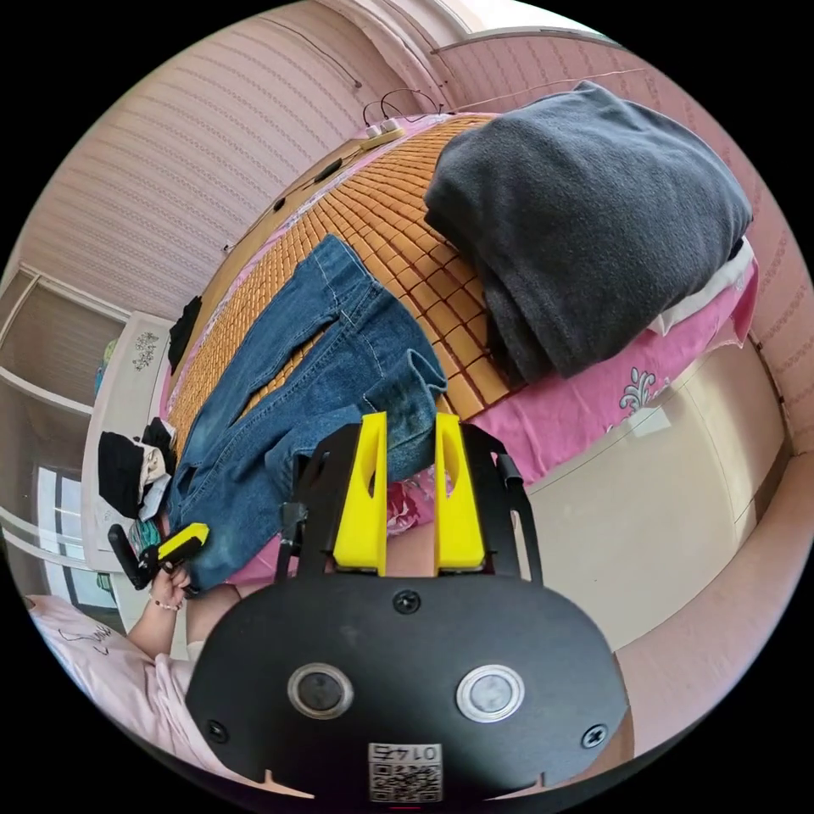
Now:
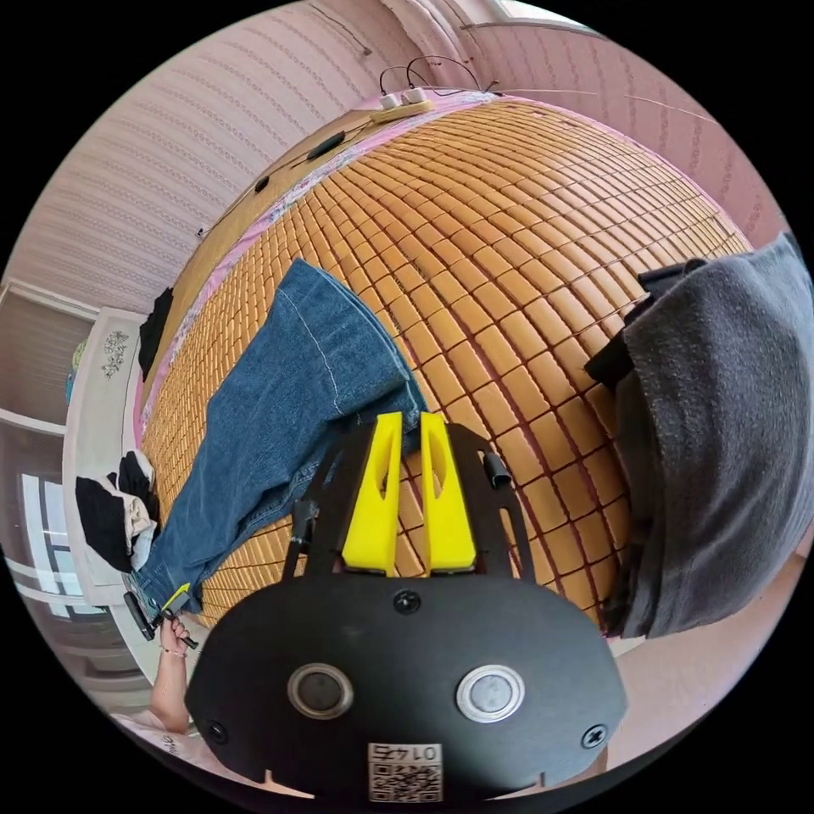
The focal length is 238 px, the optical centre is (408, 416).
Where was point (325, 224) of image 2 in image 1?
[324, 220]
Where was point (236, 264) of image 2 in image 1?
[262, 259]
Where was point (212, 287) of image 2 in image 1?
[241, 279]
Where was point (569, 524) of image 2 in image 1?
[442, 302]
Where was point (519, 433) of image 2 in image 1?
[409, 270]
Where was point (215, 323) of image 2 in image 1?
[244, 298]
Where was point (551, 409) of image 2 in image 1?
[427, 255]
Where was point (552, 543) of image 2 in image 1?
[433, 316]
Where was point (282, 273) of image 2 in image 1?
[295, 253]
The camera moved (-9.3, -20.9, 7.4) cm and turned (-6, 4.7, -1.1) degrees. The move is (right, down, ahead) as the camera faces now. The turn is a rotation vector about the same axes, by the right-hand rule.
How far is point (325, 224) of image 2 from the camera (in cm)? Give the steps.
Match in image 1: (324, 220)
Lens distortion: too large to triangulate
Estimated depth ≈ 29.5 cm
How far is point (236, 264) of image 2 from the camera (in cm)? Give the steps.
Match in image 1: (262, 259)
Lens distortion: too large to triangulate
Estimated depth ≈ 43.3 cm
